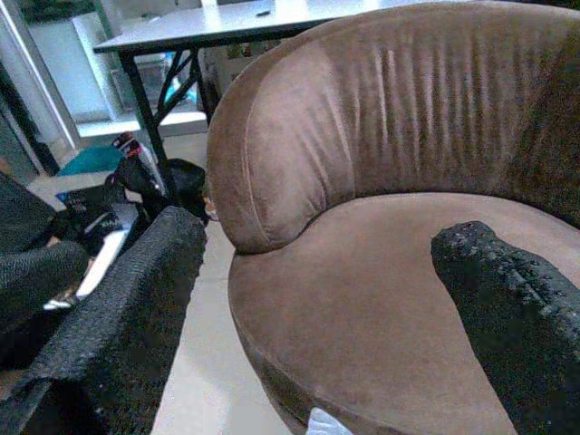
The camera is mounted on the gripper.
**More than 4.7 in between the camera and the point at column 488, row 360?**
no

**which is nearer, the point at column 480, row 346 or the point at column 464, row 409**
the point at column 480, row 346

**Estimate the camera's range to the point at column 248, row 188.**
about 26.1 in

